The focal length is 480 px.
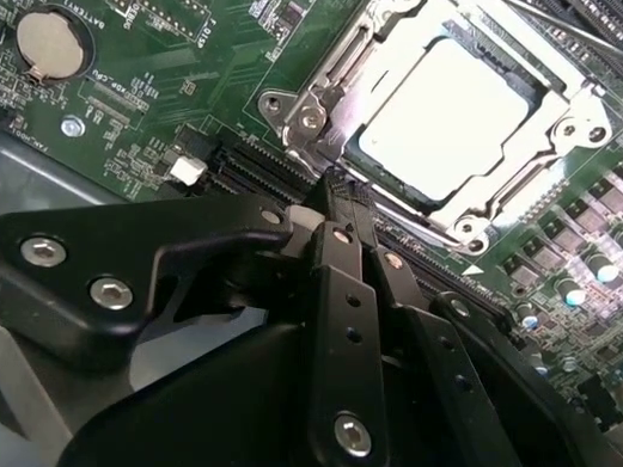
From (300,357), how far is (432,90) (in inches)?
3.92

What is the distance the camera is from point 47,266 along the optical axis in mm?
68

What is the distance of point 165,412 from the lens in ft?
0.201

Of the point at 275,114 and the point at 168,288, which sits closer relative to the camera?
the point at 168,288

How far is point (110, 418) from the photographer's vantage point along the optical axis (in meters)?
0.058

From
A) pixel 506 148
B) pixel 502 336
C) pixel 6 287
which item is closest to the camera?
pixel 6 287

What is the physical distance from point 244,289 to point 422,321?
4.0cm

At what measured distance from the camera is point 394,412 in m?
0.080

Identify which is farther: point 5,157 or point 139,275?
point 5,157

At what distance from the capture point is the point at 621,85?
150 millimetres

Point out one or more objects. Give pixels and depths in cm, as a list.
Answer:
- green motherboard (165, 53): 14.8 cm
- cpu cover (547, 142): 15.9 cm
- thin metal lever (559, 23): 14.0 cm

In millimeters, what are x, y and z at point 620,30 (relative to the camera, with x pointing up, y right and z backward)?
(61, 92, -141)

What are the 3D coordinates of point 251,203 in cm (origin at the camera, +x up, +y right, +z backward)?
(0.7, -1.4, -11.1)

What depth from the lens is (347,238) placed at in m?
0.123

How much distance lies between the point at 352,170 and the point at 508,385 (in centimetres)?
8.7

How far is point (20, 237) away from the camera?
0.231 ft

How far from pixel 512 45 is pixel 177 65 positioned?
0.340 feet

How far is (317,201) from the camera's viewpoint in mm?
149
